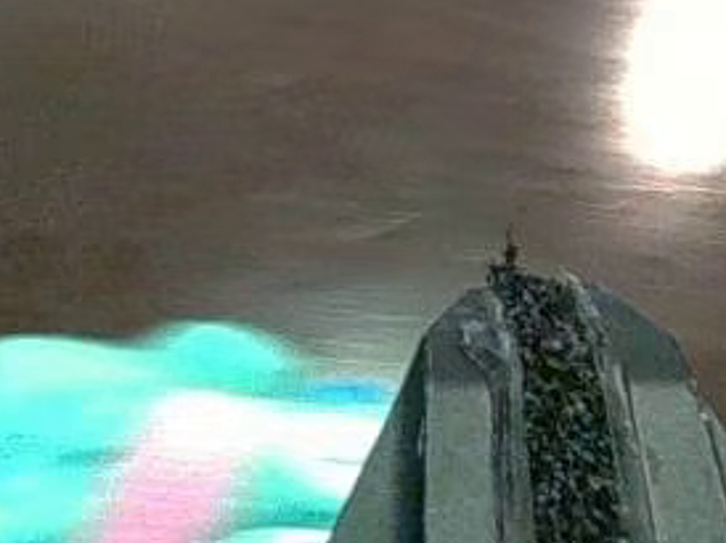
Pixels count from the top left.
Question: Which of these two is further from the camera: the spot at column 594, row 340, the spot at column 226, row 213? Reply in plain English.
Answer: The spot at column 226, row 213, I'd say.

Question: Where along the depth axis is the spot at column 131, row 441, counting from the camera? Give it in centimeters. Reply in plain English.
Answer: Roughly 14.1 cm.

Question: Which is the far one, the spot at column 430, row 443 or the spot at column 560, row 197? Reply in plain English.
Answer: Probably the spot at column 560, row 197.

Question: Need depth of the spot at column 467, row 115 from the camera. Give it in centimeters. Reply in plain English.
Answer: Approximately 26.9 cm.

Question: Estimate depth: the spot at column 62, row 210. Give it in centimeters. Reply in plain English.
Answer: 23.5 cm from the camera.

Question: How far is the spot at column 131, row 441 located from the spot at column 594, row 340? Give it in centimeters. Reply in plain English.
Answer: roughly 7.1 cm

